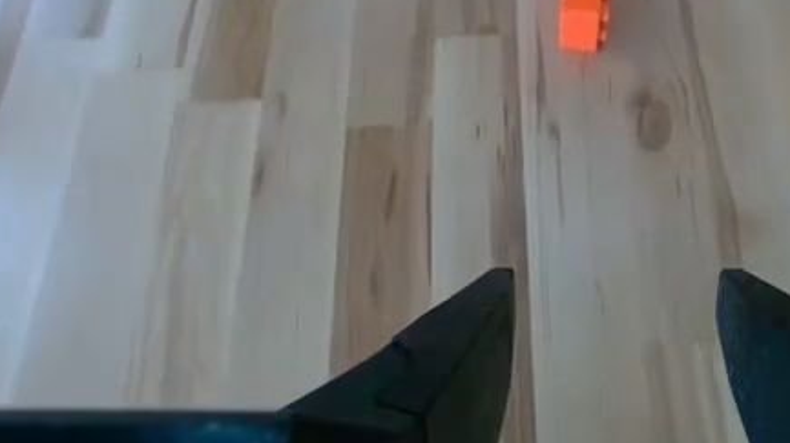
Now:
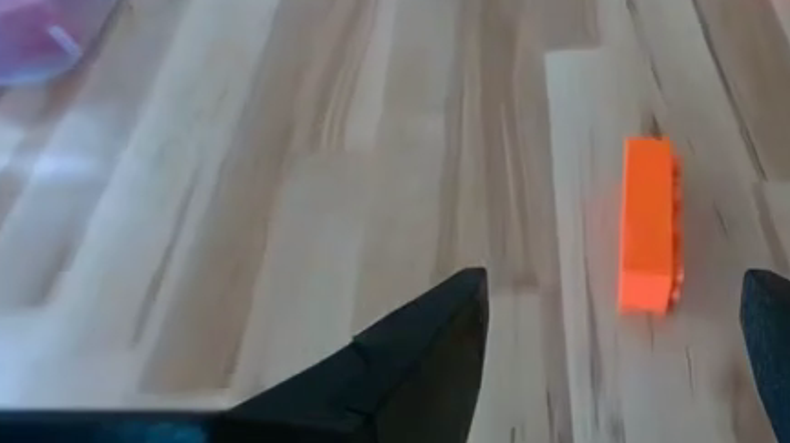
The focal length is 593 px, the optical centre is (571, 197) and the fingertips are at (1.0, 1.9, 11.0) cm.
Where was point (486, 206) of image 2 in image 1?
out of view
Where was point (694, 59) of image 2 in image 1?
out of view
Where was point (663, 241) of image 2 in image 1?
out of view
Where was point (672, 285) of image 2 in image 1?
[600, 27]
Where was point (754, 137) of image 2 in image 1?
out of view
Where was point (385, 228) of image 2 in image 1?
out of view
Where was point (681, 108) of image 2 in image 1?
out of view
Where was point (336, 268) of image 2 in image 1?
[337, 14]
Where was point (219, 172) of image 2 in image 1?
out of view
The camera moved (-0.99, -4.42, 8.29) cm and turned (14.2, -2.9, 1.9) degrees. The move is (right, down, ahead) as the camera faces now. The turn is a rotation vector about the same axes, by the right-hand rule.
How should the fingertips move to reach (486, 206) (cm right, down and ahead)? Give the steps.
In image 1: out of view, so can't triangulate
Estimated depth ≈ 27.2 cm
Right of the camera = (x - centre x) * depth / focal length = (486 - 571) * 27.2 / 593 = -3.9 cm
Down from the camera = (y - centre y) * depth / focal length = (206 - 197) * 27.2 / 593 = 0.4 cm
From the fingertips = (right, down, depth) - fingertips = (-3.9, 0.4, 27.2) - (1.0, 1.9, 11.0) = (-4.9, -1.5, 16.2) cm
Would closing now pinch that exact spot? no
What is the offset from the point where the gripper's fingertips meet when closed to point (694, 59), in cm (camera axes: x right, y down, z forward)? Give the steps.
In image 1: out of view, so can't triangulate
Estimated depth ≈ 31.8 cm
Right of the camera = (x - centre x) * depth / focal length = (694 - 571) * 31.8 / 593 = 6.6 cm
Down from the camera = (y - centre y) * depth / focal length = (59 - 197) * 31.8 / 593 = -7.4 cm
From the fingertips = (right, down, depth) - fingertips = (6.6, -7.4, 31.8) - (1.0, 1.9, 11.0) = (5.6, -9.3, 20.8) cm
Would closing now pinch that exact spot? no
